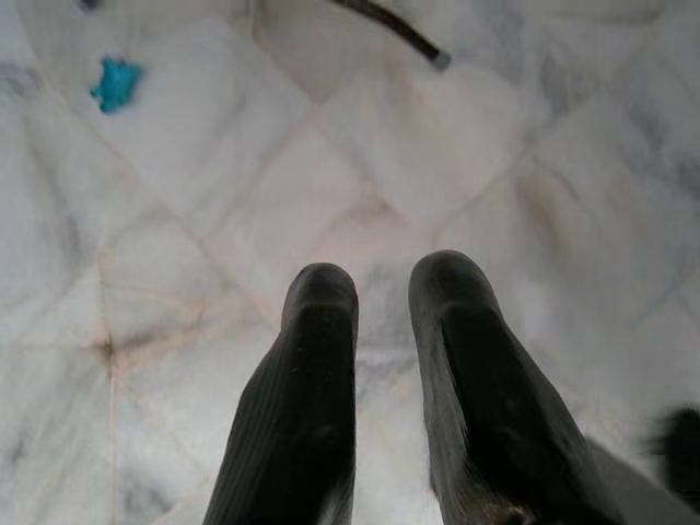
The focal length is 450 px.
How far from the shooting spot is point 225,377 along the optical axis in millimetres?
662

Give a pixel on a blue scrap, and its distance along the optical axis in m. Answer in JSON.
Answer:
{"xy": [115, 83], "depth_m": 0.736}

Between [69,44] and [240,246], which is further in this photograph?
[69,44]

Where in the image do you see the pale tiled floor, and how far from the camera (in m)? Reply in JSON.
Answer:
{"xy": [524, 141], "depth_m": 0.659}

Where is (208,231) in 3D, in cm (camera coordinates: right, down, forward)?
(-22.9, -5.3, 69.1)

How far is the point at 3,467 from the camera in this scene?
685mm

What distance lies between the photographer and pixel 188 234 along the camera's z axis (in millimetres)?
694

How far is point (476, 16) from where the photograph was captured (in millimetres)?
691

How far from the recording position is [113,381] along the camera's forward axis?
68.0cm

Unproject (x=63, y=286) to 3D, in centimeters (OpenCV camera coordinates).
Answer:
(-46.5, 3.3, 70.5)

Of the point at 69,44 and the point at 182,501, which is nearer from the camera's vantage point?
the point at 182,501

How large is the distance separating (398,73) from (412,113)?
2.72 inches

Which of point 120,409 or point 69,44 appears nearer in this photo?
point 120,409

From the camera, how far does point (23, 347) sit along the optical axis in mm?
701

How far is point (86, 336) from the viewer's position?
692mm

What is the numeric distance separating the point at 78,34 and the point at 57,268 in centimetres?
42.8

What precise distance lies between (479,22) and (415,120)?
19.0 centimetres

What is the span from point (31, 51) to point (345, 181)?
24.83 inches

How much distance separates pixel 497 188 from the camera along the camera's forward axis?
65.4 cm
